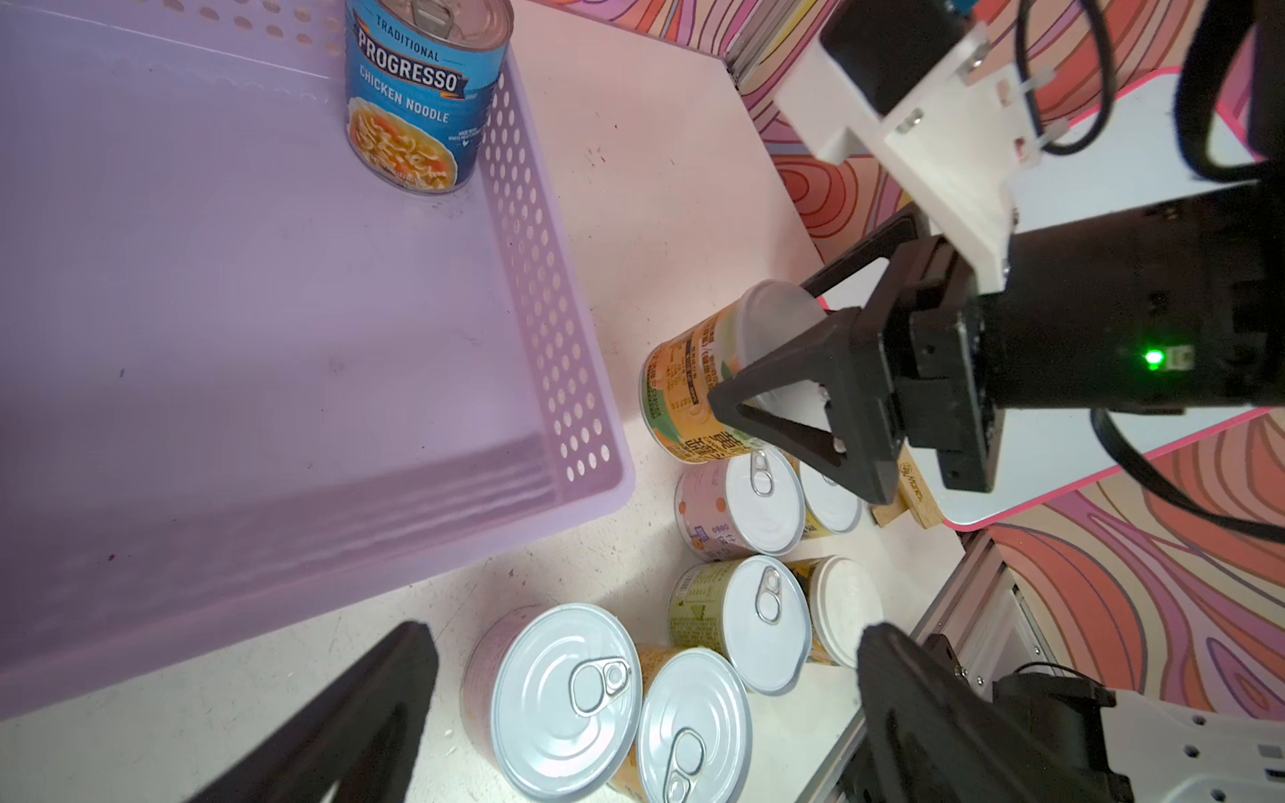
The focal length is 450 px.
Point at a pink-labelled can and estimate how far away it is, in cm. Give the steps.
Position in the image: (738, 500)
Edges: (679, 528), (802, 492)
Size in the image = sqrt((802 - 679)^2 + (528 - 492)^2) = 128 px
Real size ≈ 9.4 cm
Depth = focal length * real size / size in the image = 450 * 9.4 / 128 = 33.0 cm
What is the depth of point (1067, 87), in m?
0.447
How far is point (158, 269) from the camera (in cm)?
22.6
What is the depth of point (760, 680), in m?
0.264
